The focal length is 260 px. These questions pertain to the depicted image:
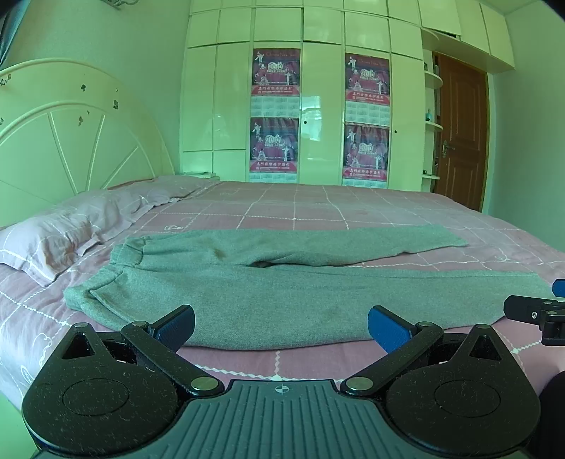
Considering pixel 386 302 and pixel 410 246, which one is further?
pixel 410 246

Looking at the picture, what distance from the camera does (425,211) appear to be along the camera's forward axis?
0.930m

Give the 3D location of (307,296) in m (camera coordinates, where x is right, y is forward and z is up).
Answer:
(0.035, 0.359, -0.072)

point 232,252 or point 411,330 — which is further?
point 232,252

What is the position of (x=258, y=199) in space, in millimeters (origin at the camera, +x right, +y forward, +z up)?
(-93, 1036, 179)

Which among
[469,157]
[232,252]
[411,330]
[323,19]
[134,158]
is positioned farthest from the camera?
[469,157]

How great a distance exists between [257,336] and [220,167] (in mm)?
1955

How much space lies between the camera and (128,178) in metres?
1.224

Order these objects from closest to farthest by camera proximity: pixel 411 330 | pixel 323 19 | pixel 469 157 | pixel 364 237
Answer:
pixel 411 330
pixel 364 237
pixel 323 19
pixel 469 157

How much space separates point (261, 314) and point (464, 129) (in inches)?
119.22

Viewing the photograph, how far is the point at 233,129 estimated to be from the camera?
6.259 ft

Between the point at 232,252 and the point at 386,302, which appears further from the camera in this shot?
the point at 232,252

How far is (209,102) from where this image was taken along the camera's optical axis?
5.989 ft

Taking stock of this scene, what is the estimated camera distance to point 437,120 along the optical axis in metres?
2.166

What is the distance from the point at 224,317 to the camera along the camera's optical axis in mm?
294

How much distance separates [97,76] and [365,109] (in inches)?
72.64

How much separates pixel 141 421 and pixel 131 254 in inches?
17.75

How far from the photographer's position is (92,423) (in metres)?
0.037

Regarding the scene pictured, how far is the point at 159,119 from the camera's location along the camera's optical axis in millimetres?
1517

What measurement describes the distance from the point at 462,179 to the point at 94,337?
10.401ft

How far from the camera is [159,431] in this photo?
0.136 feet

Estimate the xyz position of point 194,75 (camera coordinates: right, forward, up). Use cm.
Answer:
(-71.4, 173.4, 137.0)

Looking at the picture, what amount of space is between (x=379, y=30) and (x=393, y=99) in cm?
65.7
